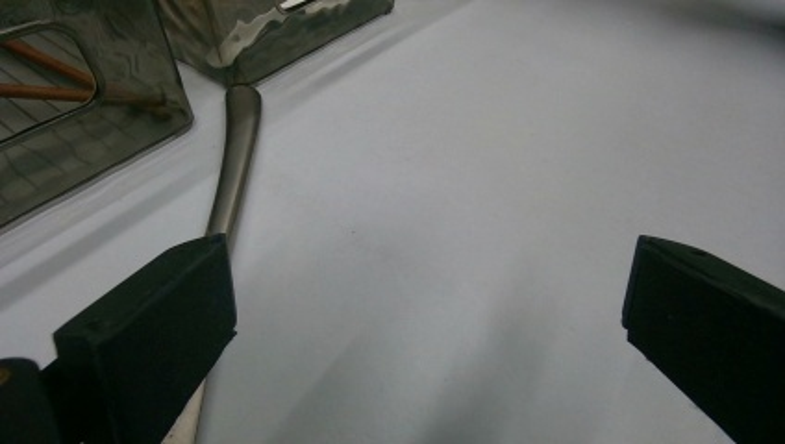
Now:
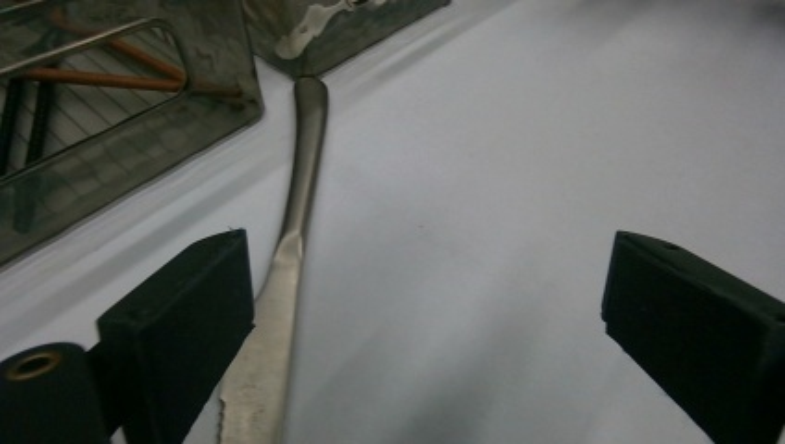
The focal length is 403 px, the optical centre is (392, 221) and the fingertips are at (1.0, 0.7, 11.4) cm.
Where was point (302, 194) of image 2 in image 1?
[228, 205]
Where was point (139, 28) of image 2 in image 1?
[32, 31]
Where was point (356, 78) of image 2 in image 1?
[292, 86]
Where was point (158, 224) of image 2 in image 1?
[72, 241]
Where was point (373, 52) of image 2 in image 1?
[311, 60]
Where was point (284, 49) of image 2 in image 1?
[214, 57]
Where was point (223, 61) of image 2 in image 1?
[141, 69]
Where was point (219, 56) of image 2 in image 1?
[136, 64]
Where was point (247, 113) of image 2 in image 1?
[174, 123]
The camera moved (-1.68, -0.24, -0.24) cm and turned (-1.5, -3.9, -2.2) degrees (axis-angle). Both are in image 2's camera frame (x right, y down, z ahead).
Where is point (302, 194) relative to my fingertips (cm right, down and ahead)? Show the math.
Same point in image 1: (228, 205)
Lens distortion: small
Corrected for the turn = (228, 205) rotated by (1.5, 3.9, 2.2) degrees = (260, 189)
Shift in x = 260 - 302 = -42 px
Pixels from centre = 260 - 392 = -132 px
Depth = (focal length * move right - pixels from centre * move ahead) / shift = (403 * (-1.68) - (-132) * (-0.24)) / (-42) = (-677.04 - 31.68) / (-42) = -708.72 / (-42) = 16.9 cm
Right of the camera = (x - centre x) * depth / focal length = (302 - 392) * 16.9 / 403 = -3.8 cm
Down from the camera = (y - centre y) * depth / focal length = (194 - 221) * 16.9 / 403 = -1.1 cm
Offset = (right, down, depth) - fingertips = (-3.8, -1.1, 16.9) - (1.0, 0.7, 11.4) = (-4.8, -1.8, 5.5) cm
Between the fingers? no
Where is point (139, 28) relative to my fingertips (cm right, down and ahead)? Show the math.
Same point in image 1: (32, 31)
Lens distortion: small
Corrected for the turn = (32, 31) rotated by (1.5, 3.9, 2.2) degrees = (82, 16)
Shift in x = 82 - 139 = -57 px
Pixels from centre = 82 - 392 = -310 px
Depth = (focal length * move right - pixels from centre * move ahead) / shift = (403 * (-1.68) - (-310) * (-0.24)) / (-57) = (-677.04 - 74.4) / (-57) = -751.44 / (-57) = 13.2 cm
Right of the camera = (x - centre x) * depth / focal length = (139 - 392) * 13.2 / 403 = -8.3 cm
Down from the camera = (y - centre y) * depth / focal length = (28 - 221) * 13.2 / 403 = -6.3 cm
Offset = (right, down, depth) - fingertips = (-8.3, -6.3, 13.2) - (1.0, 0.7, 11.4) = (-9.3, -7.0, 1.8) cm
Between the fingers? no
